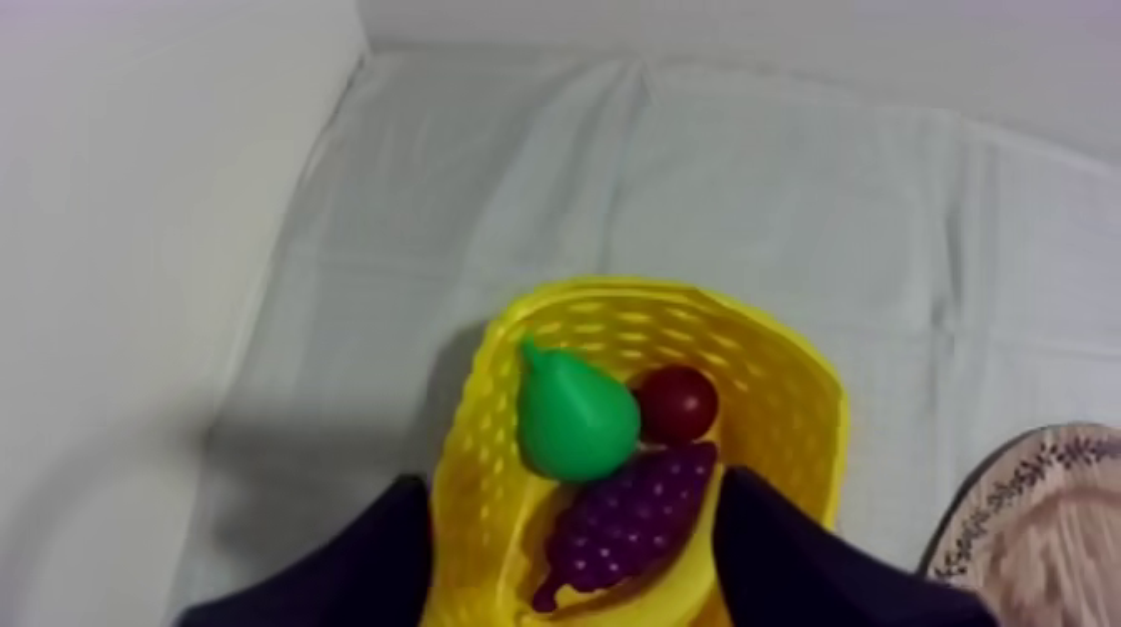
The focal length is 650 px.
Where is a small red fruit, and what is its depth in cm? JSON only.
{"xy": [679, 402], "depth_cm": 36.2}
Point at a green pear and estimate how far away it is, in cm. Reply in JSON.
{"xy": [576, 417], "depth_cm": 33.6}
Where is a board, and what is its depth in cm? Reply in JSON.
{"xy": [1043, 531], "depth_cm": 33.6}
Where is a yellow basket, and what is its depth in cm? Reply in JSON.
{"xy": [803, 381], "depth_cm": 31.1}
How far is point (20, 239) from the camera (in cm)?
22.2
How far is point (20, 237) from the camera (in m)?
0.22
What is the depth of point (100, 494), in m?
0.30
